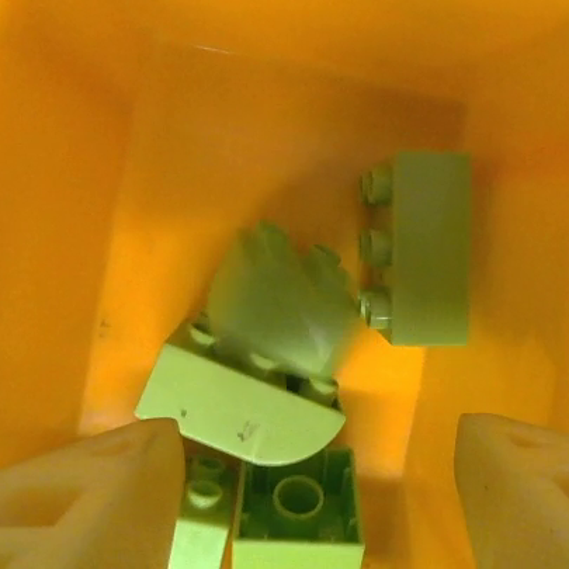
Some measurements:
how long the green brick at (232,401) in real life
Around 4.5 cm

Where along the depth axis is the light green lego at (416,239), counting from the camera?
Around 13.3 cm

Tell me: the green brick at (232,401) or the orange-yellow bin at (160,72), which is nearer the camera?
The green brick

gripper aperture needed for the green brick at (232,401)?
Around 2.4 cm

